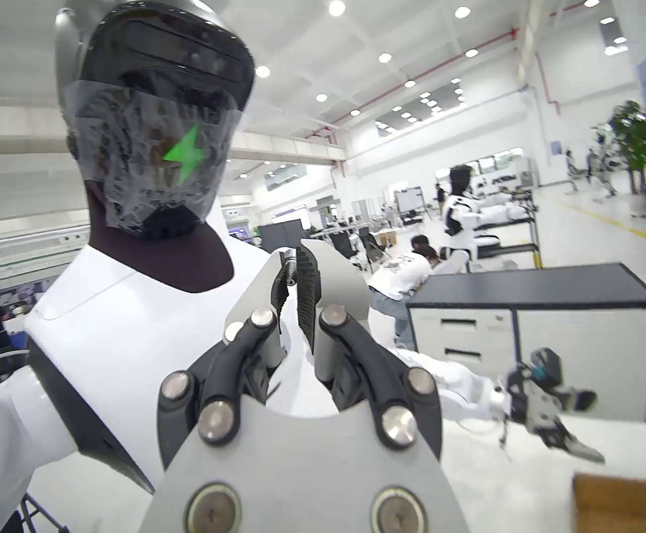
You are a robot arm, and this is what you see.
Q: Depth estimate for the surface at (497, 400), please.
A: 16.4 in
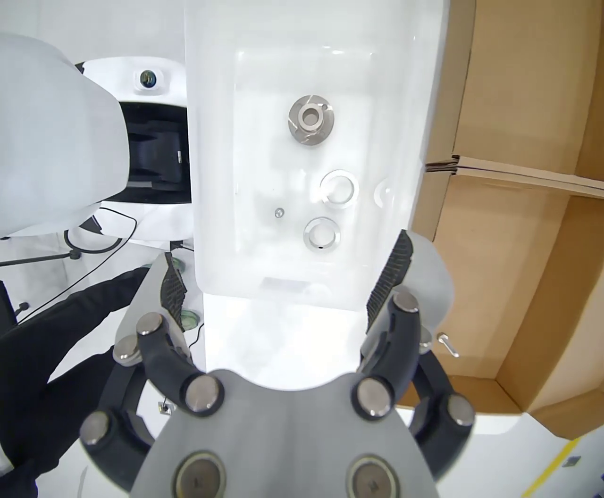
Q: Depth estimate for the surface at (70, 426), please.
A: 22.6 in
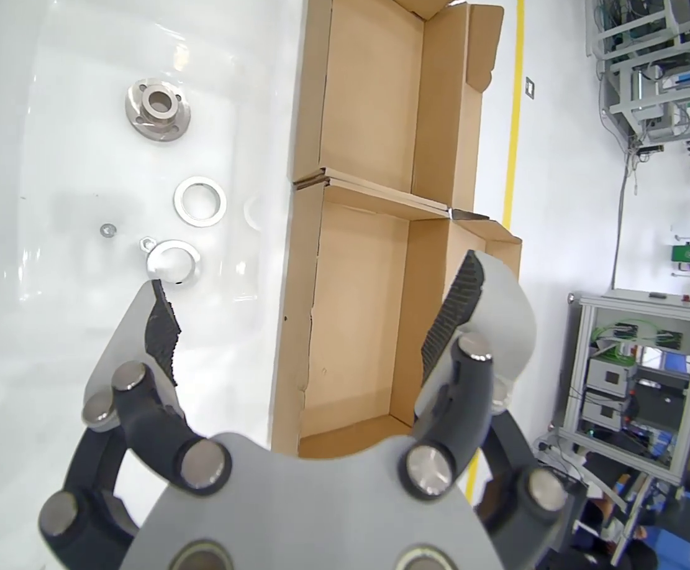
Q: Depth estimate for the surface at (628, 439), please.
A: 93.9 in
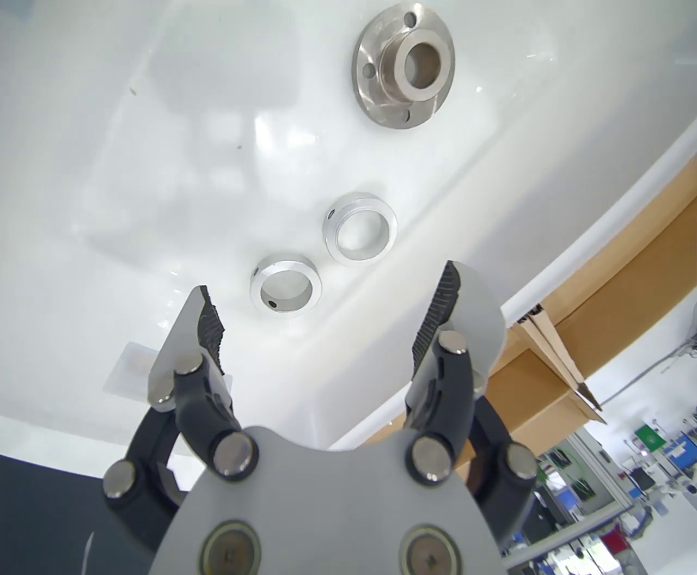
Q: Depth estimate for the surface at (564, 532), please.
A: 66.0 in
